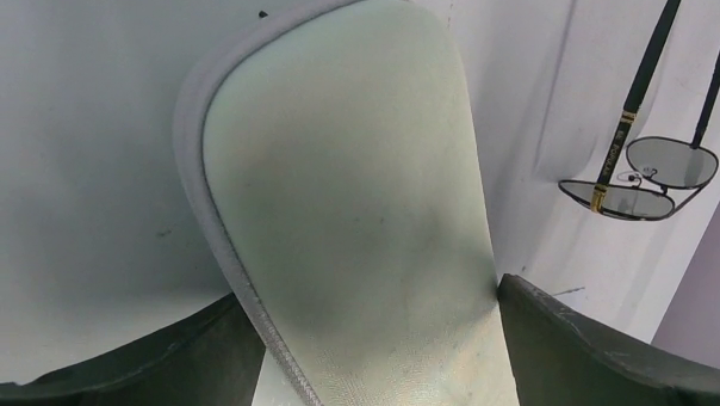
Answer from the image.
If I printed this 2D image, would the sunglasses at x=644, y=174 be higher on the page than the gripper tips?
Yes
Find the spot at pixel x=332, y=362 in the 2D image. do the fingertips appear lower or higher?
Higher
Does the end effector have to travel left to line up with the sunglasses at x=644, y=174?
No
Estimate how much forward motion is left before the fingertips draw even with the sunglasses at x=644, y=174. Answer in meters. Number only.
0.119
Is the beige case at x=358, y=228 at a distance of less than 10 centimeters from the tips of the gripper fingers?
Yes
